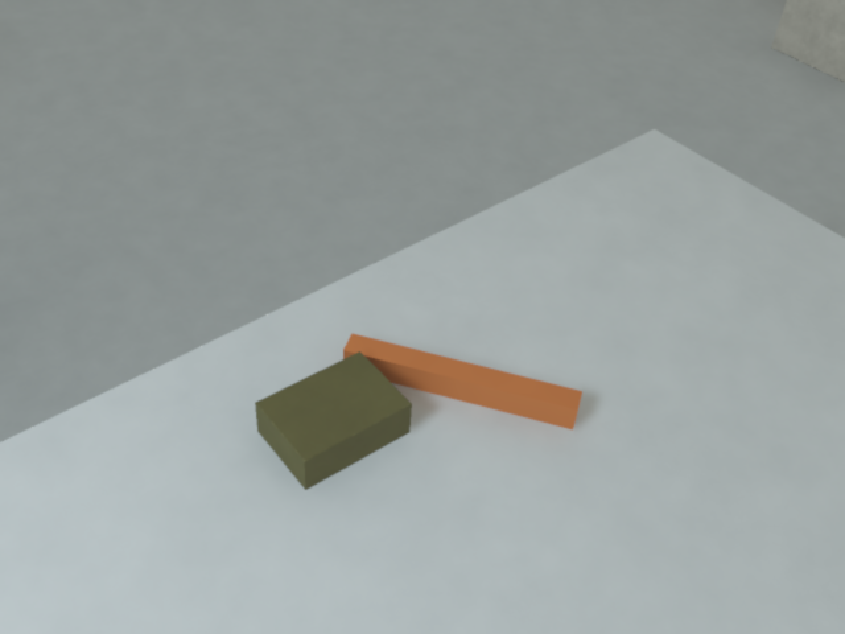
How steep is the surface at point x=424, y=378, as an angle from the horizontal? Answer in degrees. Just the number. 89
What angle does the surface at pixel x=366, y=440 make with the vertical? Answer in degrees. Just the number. 0
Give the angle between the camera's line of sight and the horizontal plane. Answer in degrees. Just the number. 43
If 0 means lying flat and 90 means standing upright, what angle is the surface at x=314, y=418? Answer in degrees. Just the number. 0
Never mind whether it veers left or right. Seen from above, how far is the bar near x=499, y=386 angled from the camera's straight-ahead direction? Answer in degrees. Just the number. 77
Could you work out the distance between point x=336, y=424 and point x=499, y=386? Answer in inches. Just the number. 5.6
